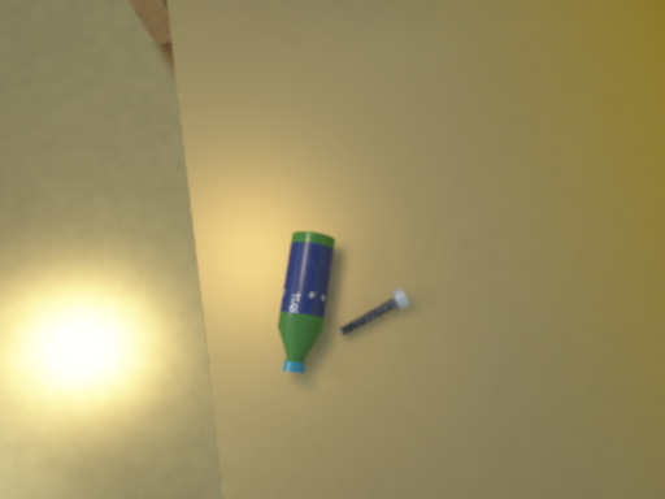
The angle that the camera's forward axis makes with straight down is 14°.
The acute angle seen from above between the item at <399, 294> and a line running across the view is 29°.
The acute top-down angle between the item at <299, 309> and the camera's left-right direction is 82°.
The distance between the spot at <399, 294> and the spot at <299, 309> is 14.1 centimeters.
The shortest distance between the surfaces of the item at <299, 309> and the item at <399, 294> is 2.2 centimeters.
